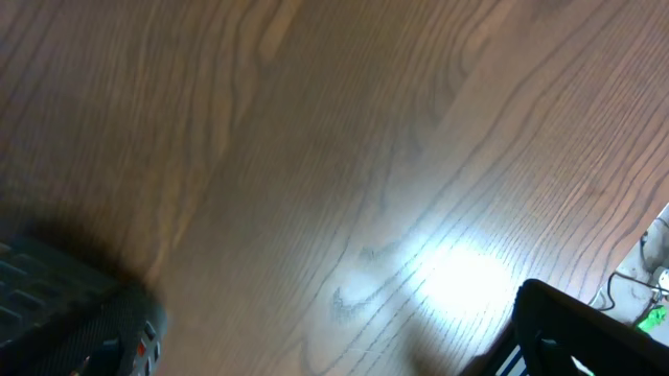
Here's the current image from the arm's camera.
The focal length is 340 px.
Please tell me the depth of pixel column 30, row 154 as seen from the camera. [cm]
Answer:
35.2 cm
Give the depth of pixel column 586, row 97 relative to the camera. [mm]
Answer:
345 mm
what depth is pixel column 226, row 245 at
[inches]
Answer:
14.7 in
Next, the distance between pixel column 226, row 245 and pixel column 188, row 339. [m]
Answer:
0.129 m
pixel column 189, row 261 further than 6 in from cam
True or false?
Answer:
true
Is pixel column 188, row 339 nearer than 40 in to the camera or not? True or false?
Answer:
true
